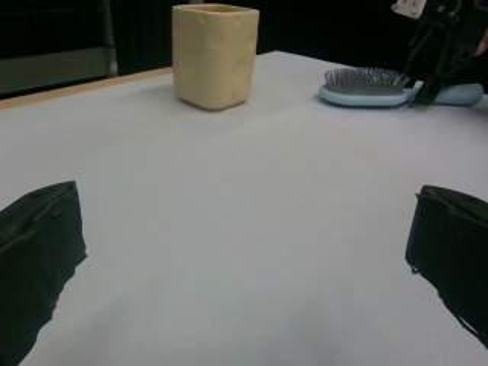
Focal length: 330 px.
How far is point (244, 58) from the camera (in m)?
0.40
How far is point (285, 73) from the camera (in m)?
0.58
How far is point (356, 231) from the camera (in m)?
0.23
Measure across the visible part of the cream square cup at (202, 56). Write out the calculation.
True size ≈ 10.1 cm
Edges: (173, 56), (255, 56)
Size in the image = 255 - 173 = 82 px
